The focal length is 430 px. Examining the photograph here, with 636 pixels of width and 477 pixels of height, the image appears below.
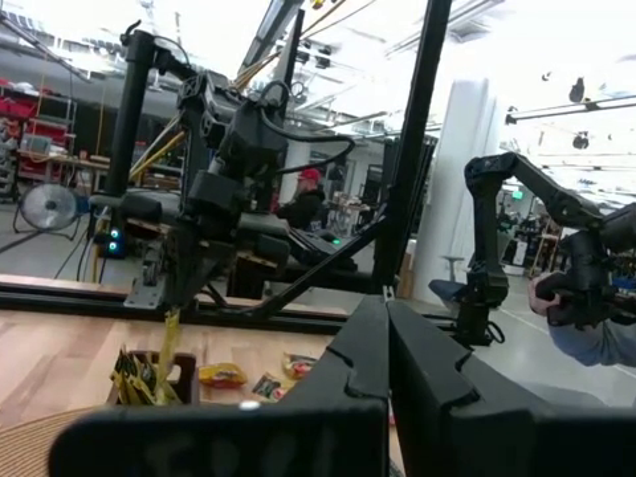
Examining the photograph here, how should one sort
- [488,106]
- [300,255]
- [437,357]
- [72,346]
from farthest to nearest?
[488,106]
[300,255]
[72,346]
[437,357]

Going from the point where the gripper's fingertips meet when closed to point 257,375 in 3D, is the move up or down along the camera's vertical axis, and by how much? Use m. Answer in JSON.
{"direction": "down", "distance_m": 0.165}

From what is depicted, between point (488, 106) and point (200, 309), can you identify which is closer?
point (200, 309)

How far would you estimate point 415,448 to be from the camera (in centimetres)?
7.4

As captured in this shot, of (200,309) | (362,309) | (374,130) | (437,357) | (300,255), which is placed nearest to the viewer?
(437,357)

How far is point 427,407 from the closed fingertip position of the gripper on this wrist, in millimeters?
41

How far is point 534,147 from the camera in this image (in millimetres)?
4477

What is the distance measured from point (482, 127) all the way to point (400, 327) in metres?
3.609

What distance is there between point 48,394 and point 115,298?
0.899ft

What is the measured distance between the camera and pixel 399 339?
0.083 metres

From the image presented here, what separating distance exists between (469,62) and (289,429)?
4482 mm

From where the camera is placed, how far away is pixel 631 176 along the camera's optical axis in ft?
13.868

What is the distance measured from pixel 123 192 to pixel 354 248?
55.9 cm

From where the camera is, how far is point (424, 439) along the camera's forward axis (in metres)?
0.069

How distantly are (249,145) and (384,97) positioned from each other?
4.451 meters

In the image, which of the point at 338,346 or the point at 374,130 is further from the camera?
the point at 374,130

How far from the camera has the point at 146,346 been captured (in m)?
0.606

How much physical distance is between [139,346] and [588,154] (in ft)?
16.253

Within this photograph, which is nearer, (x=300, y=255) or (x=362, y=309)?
(x=362, y=309)

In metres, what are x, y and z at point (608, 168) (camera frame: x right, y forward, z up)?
(3.065, 4.277, 0.735)

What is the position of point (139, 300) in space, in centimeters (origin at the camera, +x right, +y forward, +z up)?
(-29.0, 72.2, -10.1)

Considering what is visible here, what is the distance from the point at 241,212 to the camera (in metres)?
0.479

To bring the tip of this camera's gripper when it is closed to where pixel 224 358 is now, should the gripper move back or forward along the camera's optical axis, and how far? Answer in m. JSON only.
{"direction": "forward", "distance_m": 0.507}

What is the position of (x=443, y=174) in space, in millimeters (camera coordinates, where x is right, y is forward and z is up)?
(1025, 3444, 524)

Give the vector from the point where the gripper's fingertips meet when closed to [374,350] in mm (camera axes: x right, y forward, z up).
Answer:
(-9, -33, 0)

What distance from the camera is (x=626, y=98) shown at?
3924mm

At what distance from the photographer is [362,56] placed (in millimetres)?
4562
